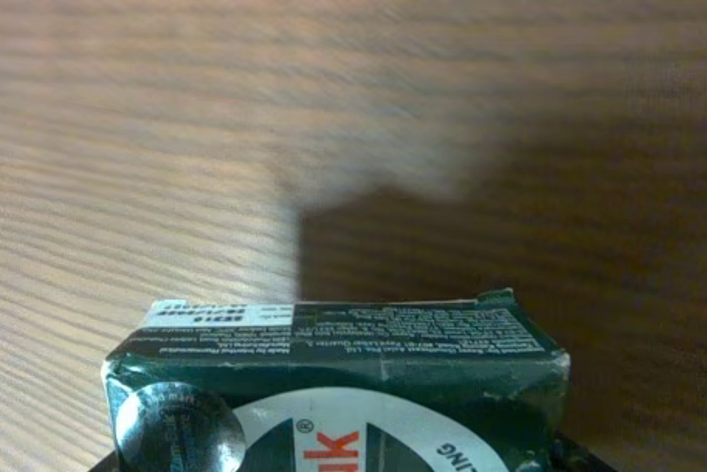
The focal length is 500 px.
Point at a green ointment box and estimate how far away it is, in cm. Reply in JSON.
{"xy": [332, 426], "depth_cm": 6.8}
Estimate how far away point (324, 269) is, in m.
0.108
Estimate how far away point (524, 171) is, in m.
0.087
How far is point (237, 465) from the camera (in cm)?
7.0
